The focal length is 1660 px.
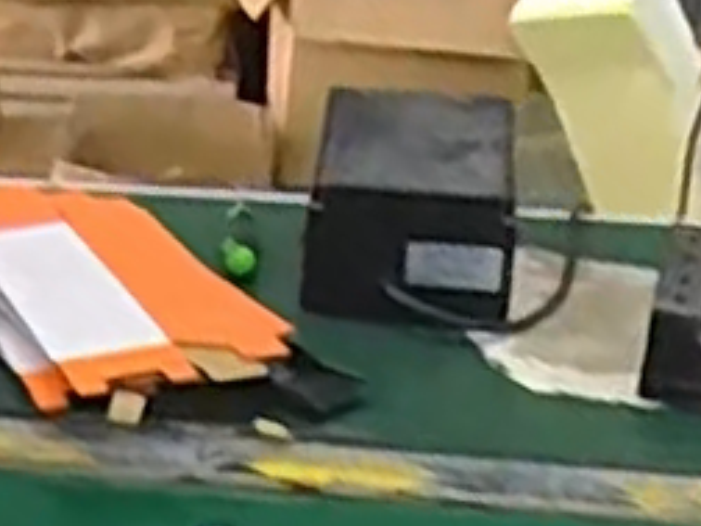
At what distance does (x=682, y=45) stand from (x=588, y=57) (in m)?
0.074

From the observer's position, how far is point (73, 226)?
0.971 metres

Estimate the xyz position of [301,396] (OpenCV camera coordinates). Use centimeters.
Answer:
(-2.5, 6.6, 83.4)

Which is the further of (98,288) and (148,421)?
(98,288)

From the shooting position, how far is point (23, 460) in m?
0.788

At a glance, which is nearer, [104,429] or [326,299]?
[104,429]

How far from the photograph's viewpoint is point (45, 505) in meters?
0.783

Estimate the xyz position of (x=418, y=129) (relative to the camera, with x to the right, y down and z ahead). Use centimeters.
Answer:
(3.7, -7.6, 95.7)

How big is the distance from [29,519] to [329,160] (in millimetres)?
262

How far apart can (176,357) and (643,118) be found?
626 millimetres

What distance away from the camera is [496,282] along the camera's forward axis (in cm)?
92.9

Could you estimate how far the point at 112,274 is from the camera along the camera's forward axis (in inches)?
36.51

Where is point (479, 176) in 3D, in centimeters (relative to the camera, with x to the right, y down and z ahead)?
(6.8, -4.7, 92.0)

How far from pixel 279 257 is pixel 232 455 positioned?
21.5 centimetres

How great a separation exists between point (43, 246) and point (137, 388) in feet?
0.550

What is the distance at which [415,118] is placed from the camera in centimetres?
96.9

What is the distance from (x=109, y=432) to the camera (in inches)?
31.74

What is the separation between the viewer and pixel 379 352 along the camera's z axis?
915 mm

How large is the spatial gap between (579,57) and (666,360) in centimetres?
52.4

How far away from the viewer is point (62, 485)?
787 mm
